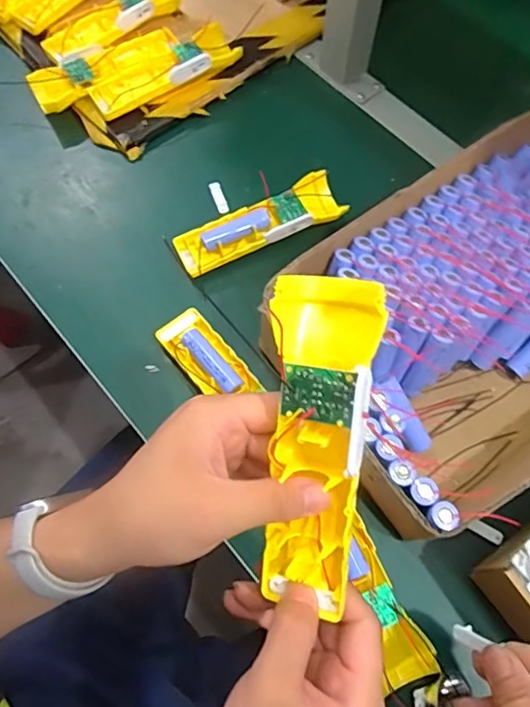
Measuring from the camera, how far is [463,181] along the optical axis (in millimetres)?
467

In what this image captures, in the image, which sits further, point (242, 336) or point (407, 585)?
point (242, 336)

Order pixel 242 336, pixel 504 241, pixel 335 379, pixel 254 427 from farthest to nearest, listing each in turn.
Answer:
pixel 242 336
pixel 504 241
pixel 254 427
pixel 335 379

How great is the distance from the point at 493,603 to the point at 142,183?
49.4cm

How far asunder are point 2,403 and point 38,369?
111mm

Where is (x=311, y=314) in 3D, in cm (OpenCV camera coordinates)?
(2.3, -1.9, 25.5)

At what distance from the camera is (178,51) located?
56.7cm

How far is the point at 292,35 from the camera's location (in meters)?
0.617

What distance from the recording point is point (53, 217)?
1.741 ft

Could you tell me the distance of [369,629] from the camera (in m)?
0.258

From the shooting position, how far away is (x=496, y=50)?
866 mm

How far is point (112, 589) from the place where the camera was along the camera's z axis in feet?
1.748

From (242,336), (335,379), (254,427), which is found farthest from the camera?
(242,336)

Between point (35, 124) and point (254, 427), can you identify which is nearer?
point (254, 427)

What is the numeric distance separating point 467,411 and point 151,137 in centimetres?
41.8

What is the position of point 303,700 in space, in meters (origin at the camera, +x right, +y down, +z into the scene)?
(0.018, 0.160, 0.244)

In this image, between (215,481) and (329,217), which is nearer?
(215,481)

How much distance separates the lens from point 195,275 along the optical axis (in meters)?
0.497

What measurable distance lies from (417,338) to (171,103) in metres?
0.379

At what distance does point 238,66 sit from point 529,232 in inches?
14.25

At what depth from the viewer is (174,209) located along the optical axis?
535mm

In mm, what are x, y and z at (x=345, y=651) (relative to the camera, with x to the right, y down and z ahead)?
(39, 144, 256)

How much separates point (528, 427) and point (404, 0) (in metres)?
0.676
